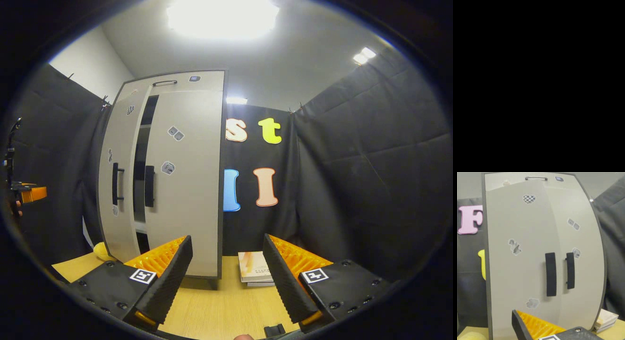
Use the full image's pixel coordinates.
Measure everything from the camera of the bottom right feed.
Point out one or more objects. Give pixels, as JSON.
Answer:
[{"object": "grey cabinet", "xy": [543, 263]}]

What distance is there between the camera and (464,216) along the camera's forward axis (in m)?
0.702

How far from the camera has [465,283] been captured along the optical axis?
64.3cm

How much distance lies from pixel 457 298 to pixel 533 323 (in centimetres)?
75.7

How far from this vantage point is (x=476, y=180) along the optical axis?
1.585 metres

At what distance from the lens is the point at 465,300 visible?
2.083ft

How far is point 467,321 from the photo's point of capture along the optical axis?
615 mm

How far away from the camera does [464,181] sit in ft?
5.054

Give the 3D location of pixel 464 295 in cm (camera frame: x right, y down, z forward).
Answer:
(-45.4, 30.1, 63.5)

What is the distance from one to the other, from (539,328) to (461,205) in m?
0.958

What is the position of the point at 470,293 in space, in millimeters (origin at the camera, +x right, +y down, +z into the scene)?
(-418, 280, 645)

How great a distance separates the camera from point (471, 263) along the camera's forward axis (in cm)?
67.5

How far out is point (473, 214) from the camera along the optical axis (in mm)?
722
